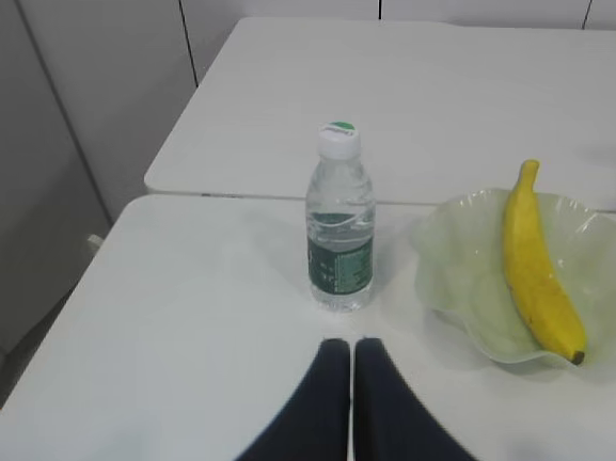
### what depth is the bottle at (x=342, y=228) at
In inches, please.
16.2 inches

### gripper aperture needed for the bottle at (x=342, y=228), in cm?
5.5 centimeters

